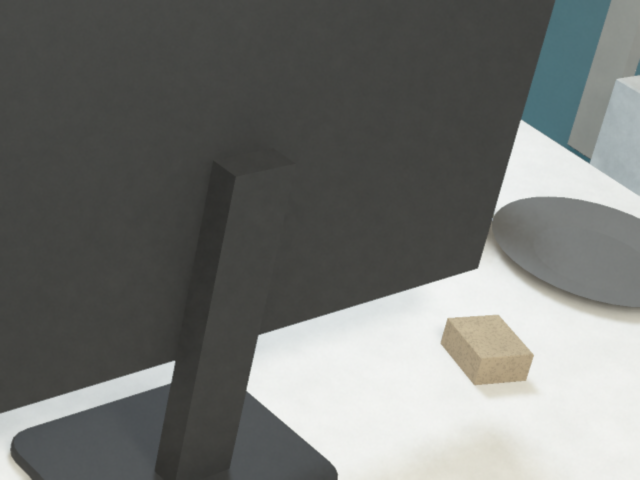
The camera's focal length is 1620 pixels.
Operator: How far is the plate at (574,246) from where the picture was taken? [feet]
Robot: approximately 5.7 feet
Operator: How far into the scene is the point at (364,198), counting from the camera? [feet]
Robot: approximately 4.1 feet
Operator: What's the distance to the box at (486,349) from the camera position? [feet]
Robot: approximately 4.8 feet
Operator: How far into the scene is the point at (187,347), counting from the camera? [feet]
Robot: approximately 3.9 feet
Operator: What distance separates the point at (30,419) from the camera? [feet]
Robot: approximately 4.2 feet
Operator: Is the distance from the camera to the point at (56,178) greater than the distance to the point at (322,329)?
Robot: no
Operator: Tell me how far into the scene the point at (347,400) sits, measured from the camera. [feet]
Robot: approximately 4.6 feet
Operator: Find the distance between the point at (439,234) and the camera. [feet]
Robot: approximately 4.4 feet
